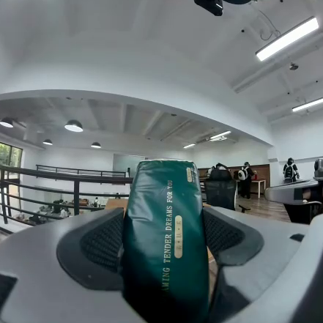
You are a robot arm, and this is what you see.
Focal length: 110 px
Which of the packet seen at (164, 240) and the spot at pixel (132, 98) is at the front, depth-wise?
packet seen at (164, 240)
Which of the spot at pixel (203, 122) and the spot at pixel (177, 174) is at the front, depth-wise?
spot at pixel (177, 174)
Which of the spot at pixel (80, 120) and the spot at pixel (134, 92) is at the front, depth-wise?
spot at pixel (134, 92)
